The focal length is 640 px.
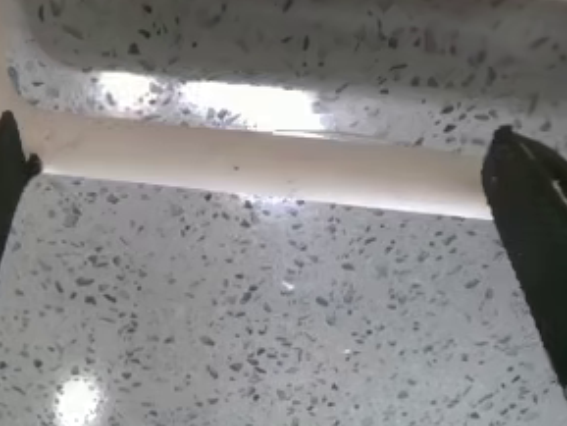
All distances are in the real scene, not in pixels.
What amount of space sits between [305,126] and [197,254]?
5.0cm

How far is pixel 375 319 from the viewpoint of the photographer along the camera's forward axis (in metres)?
0.204

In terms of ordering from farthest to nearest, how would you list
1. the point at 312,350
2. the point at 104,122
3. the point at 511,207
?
the point at 312,350 > the point at 104,122 > the point at 511,207

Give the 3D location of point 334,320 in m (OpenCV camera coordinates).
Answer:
(0.015, 0.033, 0.204)

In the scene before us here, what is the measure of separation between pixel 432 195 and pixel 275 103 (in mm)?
46

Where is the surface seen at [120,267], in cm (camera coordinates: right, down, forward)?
(-4.9, 1.6, 18.8)

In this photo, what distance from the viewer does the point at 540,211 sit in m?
0.113

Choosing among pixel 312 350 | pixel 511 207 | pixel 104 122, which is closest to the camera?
pixel 511 207

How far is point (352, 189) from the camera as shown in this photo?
0.157 m

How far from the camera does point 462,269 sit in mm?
196

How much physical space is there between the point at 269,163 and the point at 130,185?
0.045 metres

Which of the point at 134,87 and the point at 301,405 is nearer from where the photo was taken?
the point at 134,87

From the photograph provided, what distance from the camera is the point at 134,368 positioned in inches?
8.23

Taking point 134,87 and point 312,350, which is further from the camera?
point 312,350

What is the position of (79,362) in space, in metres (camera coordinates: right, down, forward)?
(-0.067, 0.049, 0.206)

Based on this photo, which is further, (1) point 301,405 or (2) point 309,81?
(1) point 301,405

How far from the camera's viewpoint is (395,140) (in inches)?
6.79

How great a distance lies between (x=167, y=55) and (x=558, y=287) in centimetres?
10.1

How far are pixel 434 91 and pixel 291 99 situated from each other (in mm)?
36

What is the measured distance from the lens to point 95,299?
0.194m

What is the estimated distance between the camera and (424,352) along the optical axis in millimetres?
213

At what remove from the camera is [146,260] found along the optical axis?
18.7 centimetres

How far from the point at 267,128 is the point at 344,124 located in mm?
20
